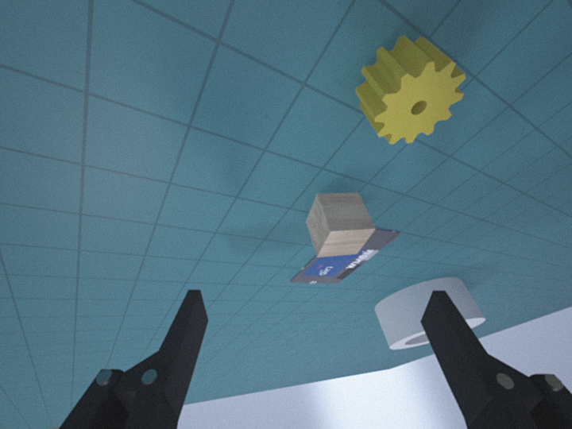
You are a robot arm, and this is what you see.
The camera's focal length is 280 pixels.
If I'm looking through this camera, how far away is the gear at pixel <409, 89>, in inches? 3.6 inches.
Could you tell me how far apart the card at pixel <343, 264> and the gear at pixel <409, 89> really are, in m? 0.166 meters.
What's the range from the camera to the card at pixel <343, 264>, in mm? 234 millimeters.
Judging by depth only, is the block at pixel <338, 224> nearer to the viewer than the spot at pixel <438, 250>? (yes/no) Yes.
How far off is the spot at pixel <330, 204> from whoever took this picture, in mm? 151 millimeters.
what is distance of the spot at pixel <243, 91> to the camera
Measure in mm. 100 millimeters.
